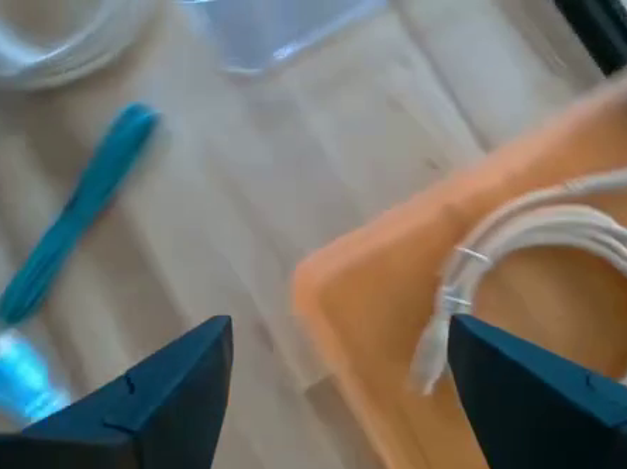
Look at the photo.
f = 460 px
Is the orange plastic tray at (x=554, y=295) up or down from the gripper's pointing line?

Down.

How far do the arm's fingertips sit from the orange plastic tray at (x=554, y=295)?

0.232m.

